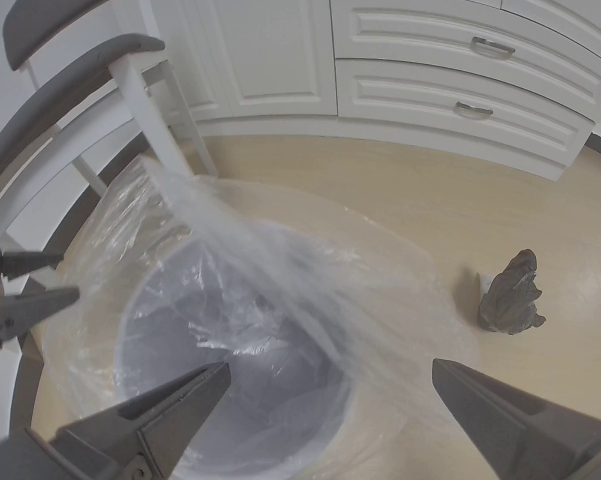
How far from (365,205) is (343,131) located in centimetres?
33.9

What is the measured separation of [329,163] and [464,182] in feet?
1.306

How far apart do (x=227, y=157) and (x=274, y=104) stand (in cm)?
24.8

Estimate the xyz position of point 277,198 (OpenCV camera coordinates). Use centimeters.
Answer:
(-6.1, -10.8, 58.5)

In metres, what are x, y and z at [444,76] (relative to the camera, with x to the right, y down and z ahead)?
(0.358, -0.434, 0.431)

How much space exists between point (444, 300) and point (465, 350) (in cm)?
10.2

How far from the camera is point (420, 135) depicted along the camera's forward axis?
0.607 m

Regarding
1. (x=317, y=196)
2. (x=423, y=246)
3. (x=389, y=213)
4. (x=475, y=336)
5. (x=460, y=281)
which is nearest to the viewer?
(x=475, y=336)

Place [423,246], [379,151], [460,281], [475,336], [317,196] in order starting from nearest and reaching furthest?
[475,336]
[460,281]
[423,246]
[317,196]
[379,151]

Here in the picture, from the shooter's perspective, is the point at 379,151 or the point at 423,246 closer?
the point at 423,246

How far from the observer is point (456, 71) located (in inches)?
15.92

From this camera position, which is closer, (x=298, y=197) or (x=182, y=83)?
(x=298, y=197)

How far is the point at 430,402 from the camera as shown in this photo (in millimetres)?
261

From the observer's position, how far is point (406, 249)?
43.5 cm

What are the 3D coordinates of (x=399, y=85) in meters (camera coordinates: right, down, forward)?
(0.257, -0.430, 0.508)

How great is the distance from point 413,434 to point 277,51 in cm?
93.3

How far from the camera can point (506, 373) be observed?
0.250 m

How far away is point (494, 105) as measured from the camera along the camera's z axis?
417 millimetres

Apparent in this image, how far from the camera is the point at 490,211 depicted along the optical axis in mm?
451

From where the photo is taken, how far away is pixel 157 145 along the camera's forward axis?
0.248 metres

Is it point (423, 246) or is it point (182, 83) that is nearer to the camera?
point (423, 246)

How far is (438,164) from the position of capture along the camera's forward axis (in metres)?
0.580

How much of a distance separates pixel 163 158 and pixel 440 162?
27.38 inches
